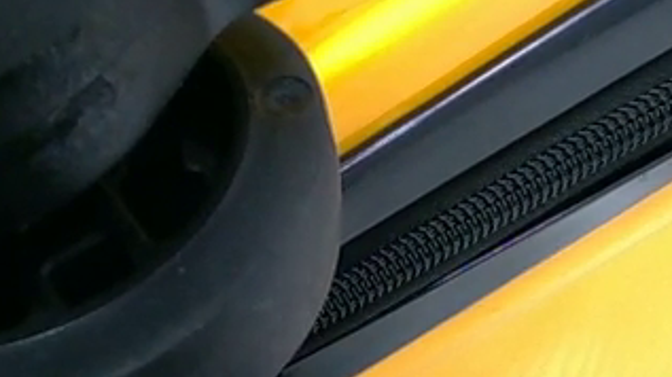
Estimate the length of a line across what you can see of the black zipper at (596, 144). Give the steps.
Physical size ≈ 1.5 cm
Edge pixels: (576, 108), (616, 178)
Size in pixels = √((616 − 576)² + (178 − 108)²) = 81 px
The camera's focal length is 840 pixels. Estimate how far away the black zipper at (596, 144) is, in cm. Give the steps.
Distance from the camera = focal length × physical size ÷ size in pixels = 840 × 1.5 ÷ 81 = 15.6 cm
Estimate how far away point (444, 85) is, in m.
0.140
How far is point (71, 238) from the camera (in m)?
0.083
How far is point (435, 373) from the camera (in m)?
0.176
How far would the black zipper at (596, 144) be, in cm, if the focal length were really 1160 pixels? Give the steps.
Distance from the camera = focal length × physical size ÷ size in pixels = 1160 × 1.5 ÷ 81 = 21.5 cm
